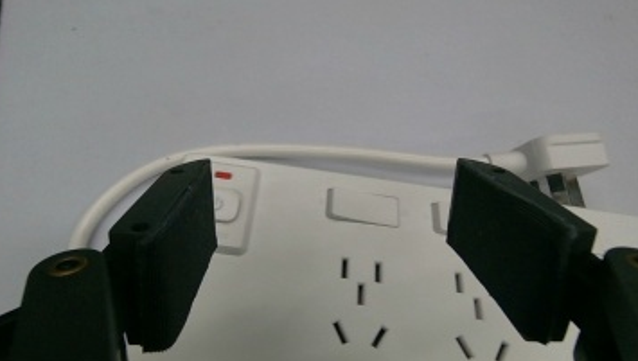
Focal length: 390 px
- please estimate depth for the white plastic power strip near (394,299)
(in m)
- about 0.144m
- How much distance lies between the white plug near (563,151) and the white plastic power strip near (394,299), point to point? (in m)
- about 0.107m
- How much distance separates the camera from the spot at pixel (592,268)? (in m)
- about 0.073m
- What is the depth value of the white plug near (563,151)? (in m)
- about 0.179m
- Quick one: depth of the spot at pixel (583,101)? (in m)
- about 0.249m
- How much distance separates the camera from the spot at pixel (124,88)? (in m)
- about 0.210m
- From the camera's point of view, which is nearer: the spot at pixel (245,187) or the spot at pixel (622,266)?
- the spot at pixel (622,266)
